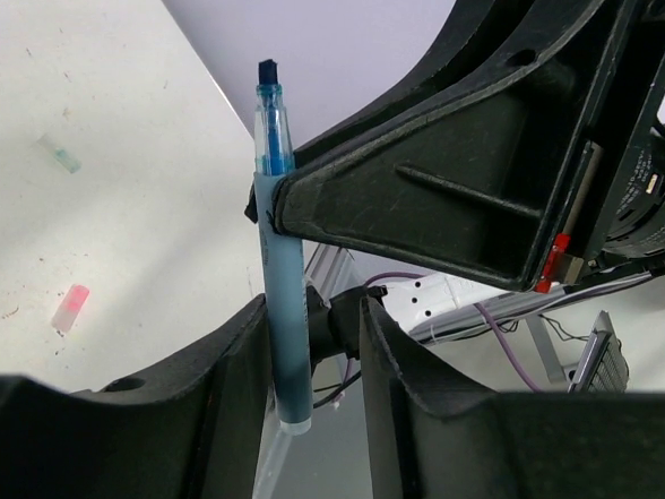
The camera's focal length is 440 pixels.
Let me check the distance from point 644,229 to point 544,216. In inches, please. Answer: 3.4 inches
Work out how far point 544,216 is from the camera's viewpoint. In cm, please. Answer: 12.7 centimeters
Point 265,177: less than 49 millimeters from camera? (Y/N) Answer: N
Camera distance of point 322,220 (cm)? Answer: 10.9 centimeters
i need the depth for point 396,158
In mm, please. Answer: 113 millimeters
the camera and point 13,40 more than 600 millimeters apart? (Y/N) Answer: N
